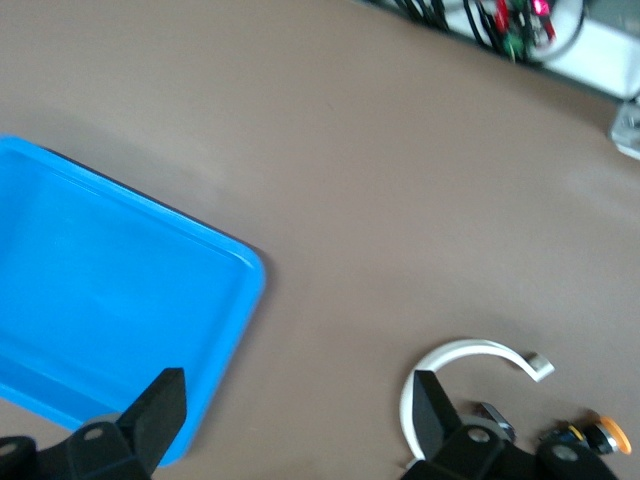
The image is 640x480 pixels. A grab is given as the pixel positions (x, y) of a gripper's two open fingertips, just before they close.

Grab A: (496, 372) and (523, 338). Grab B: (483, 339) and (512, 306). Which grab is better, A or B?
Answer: A

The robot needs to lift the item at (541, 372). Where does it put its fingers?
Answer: [[482, 358], [486, 331]]

